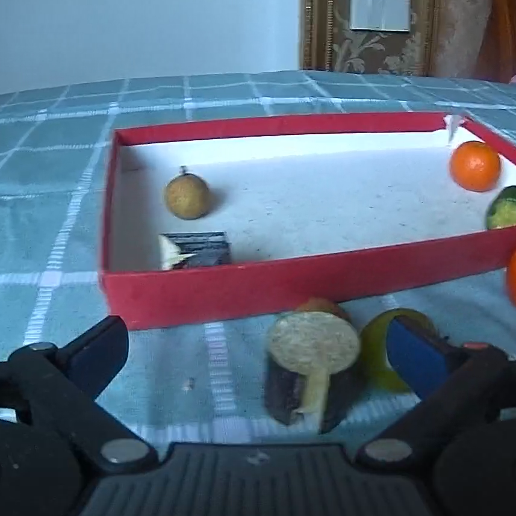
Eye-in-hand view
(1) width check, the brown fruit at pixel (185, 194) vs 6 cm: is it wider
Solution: no
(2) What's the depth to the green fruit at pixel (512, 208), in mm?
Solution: Around 257 mm.
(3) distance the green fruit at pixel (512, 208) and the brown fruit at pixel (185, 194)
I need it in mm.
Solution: About 209 mm, straight-line.
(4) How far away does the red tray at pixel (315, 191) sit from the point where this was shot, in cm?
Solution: That's 32.0 cm.
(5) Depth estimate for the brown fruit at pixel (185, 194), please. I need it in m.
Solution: Its depth is about 0.272 m.
